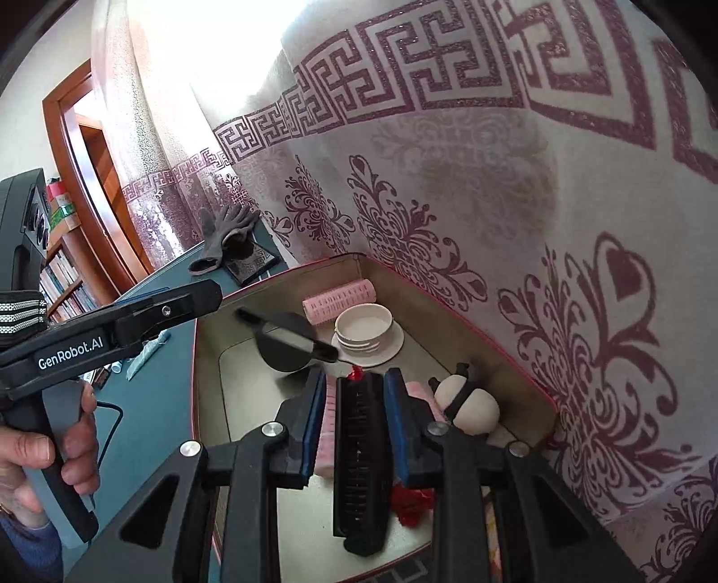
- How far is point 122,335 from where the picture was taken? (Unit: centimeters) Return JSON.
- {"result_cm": 7.8}
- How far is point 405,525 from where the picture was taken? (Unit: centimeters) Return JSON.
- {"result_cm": 11.8}
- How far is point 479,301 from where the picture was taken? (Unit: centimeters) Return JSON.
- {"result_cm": 14.6}
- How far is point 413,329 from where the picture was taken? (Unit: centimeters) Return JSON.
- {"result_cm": 23.7}
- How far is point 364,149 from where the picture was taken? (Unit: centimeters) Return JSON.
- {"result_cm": 13.5}
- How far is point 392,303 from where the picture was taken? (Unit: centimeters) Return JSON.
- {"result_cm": 25.9}
